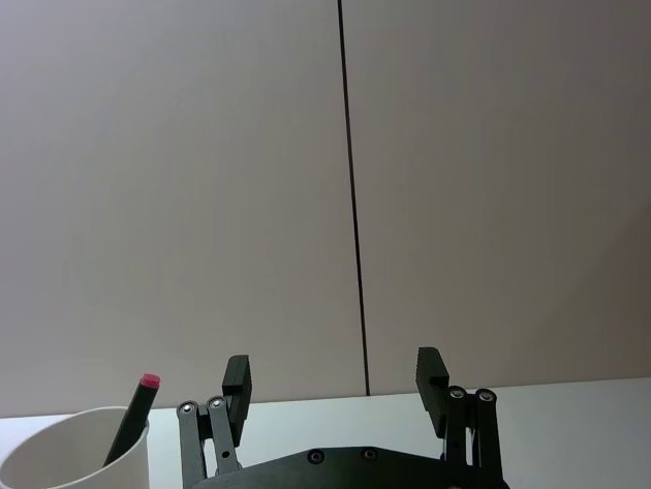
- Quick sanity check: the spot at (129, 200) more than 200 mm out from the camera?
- Yes
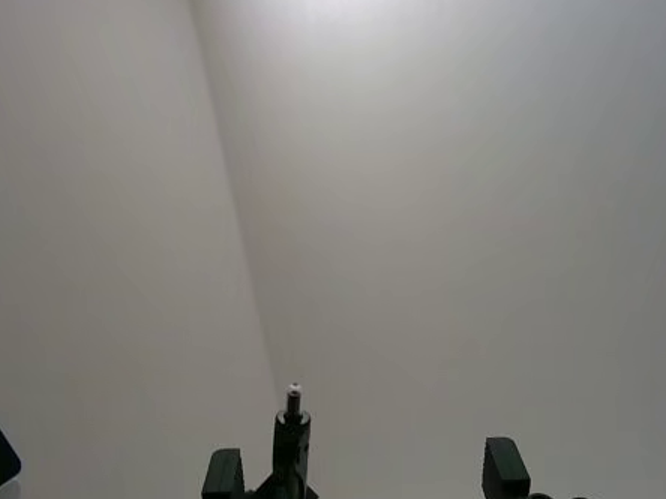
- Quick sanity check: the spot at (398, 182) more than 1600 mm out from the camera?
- No
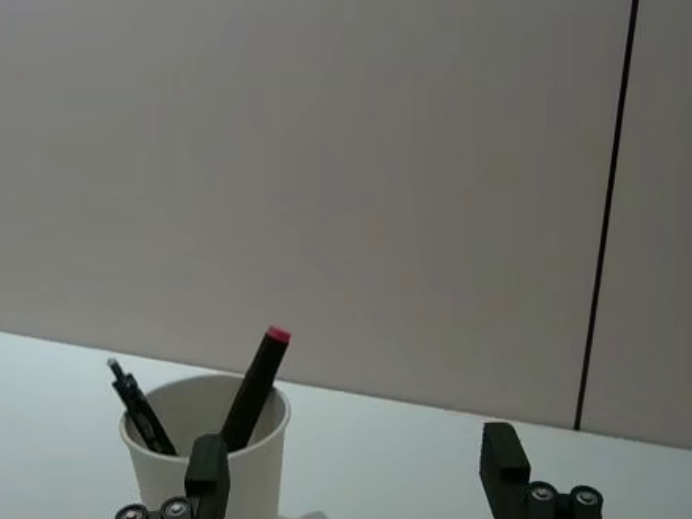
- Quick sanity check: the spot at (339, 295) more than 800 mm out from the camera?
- No
